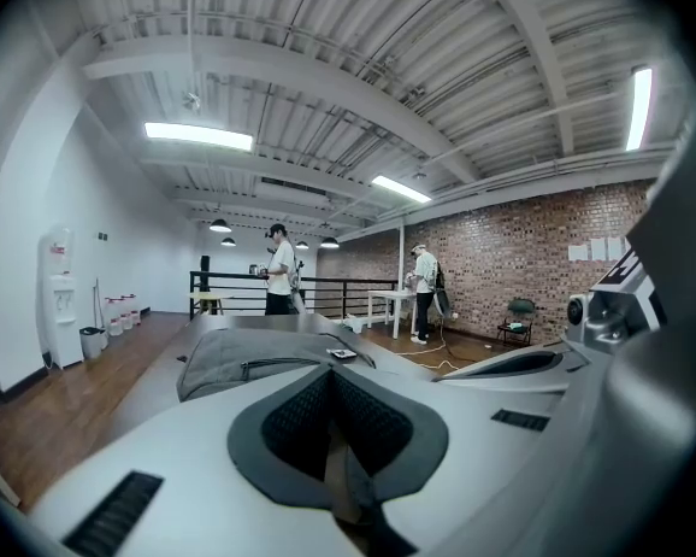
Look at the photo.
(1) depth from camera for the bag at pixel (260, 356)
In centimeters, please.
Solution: 32.2
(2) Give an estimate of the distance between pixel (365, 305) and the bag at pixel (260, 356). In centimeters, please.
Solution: 437.7
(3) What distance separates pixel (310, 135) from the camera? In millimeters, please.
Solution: 2133
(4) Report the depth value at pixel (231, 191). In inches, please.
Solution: 143.9
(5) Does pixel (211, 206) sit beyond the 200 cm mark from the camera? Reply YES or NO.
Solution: YES
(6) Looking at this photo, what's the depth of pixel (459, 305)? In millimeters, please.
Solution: 3370
